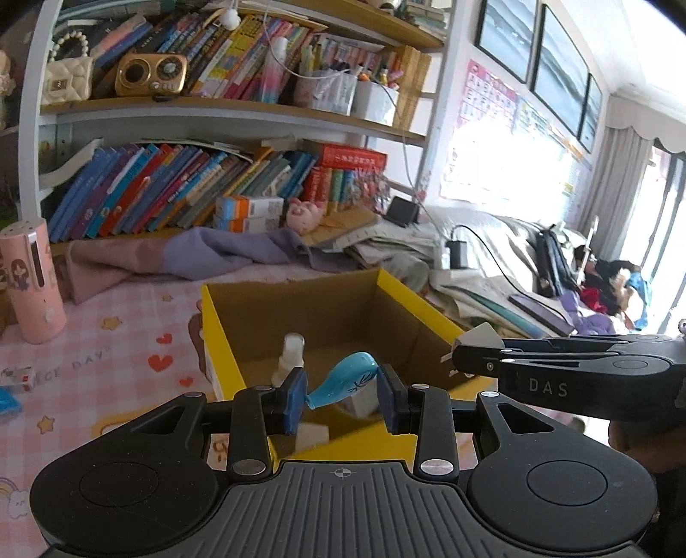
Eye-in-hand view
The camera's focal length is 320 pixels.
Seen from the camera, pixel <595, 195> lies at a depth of 264.3cm.
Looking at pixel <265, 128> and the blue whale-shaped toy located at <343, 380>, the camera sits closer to the blue whale-shaped toy located at <343, 380>.
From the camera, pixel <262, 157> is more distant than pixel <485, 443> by 58.9cm.
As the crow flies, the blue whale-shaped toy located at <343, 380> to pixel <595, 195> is 393.2cm.
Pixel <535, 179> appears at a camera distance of 179.3cm.
